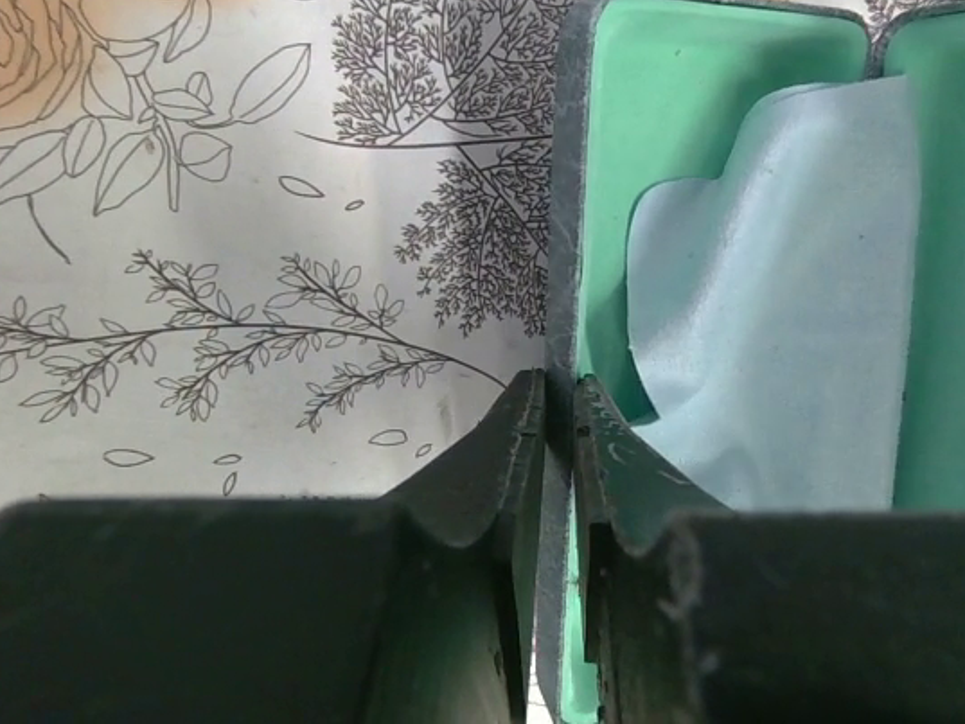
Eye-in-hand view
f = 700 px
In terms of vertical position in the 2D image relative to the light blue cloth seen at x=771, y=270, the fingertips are further down.
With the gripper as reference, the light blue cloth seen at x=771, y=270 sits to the right.
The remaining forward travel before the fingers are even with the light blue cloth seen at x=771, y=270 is 2 cm.
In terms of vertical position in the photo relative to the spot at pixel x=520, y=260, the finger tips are further down.
